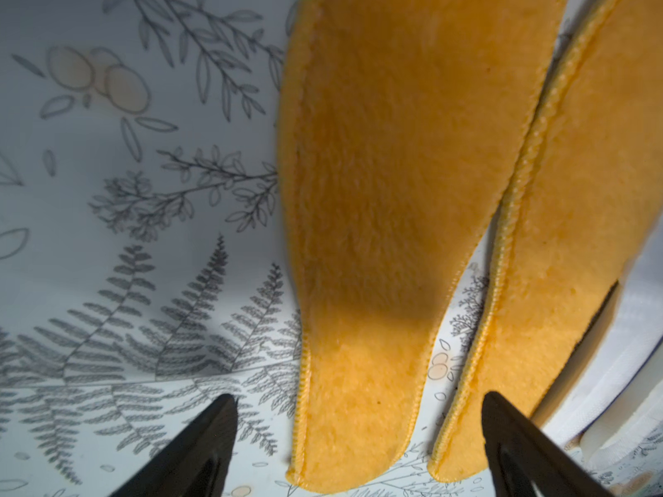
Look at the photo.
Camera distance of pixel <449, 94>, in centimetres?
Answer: 7.6cm.
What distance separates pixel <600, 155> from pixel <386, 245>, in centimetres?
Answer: 8.4cm.
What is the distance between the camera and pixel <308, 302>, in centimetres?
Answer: 9.4cm.
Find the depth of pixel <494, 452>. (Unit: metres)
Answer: 0.080m.
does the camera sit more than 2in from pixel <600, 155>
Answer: Yes.
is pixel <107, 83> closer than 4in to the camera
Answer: Yes.
